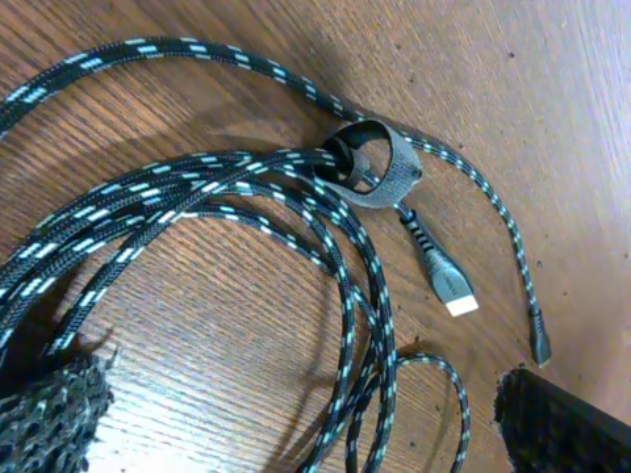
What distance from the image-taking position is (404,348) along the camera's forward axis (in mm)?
171

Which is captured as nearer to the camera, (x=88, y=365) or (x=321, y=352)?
(x=88, y=365)

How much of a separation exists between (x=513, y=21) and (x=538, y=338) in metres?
0.170

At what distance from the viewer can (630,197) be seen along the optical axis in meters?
0.310

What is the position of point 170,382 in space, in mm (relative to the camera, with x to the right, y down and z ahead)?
(-37, 38, 108)

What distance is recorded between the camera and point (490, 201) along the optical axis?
18.9 centimetres

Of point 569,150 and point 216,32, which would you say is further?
point 569,150

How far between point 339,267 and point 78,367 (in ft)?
0.245

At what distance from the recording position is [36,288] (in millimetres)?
81

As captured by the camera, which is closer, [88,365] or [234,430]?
[88,365]

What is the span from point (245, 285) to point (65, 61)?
67 mm

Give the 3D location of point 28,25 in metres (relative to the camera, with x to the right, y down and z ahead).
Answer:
(-0.053, -0.039, 0.077)

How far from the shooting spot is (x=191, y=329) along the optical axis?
10.9 centimetres

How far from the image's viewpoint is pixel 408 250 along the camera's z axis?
160 millimetres

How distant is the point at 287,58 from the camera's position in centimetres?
11.2

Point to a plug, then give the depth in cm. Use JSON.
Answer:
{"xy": [452, 288], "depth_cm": 17.3}

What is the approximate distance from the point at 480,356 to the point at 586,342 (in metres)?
0.154

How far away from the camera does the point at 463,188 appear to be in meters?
0.175

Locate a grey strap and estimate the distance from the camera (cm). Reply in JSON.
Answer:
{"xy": [373, 162], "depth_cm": 13.8}
